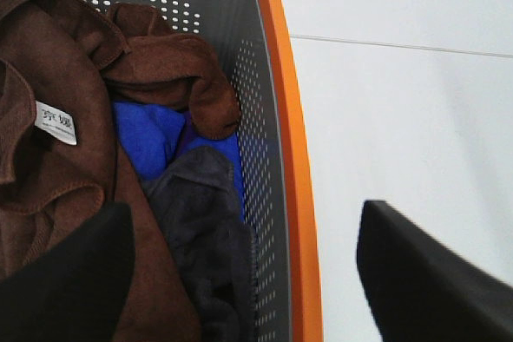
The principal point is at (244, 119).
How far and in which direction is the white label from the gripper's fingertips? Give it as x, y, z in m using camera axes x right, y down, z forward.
(-0.131, -0.031, 0.173)
